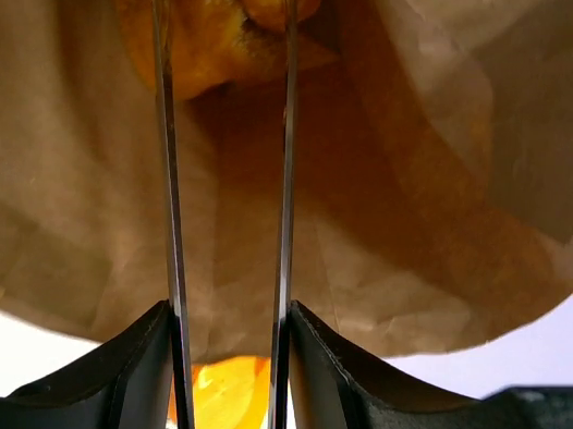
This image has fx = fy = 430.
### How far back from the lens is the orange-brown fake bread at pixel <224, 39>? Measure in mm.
The orange-brown fake bread at pixel <224, 39> appears at a camera distance of 236 millimeters.

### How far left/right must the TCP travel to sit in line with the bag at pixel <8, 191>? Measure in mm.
The sideways correction needed to align the end effector with the bag at pixel <8, 191> is 87 millimeters left.

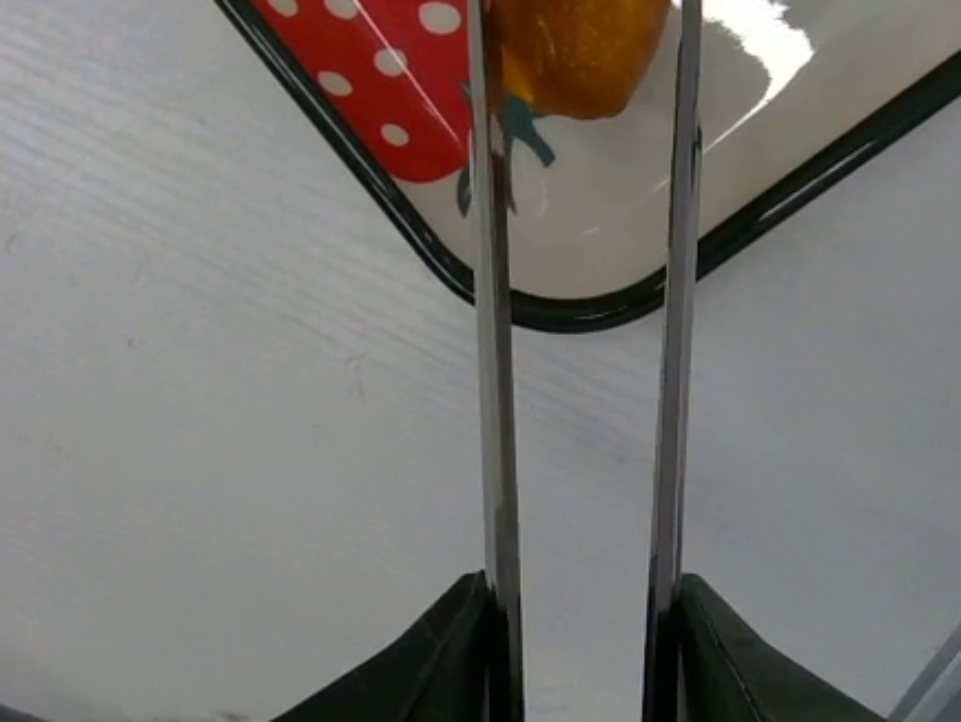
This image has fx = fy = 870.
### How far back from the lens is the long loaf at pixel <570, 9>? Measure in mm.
The long loaf at pixel <570, 9> appears at a camera distance of 140 millimeters.

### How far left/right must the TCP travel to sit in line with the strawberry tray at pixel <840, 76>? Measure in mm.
The sideways correction needed to align the end effector with the strawberry tray at pixel <840, 76> is 62 millimeters right.

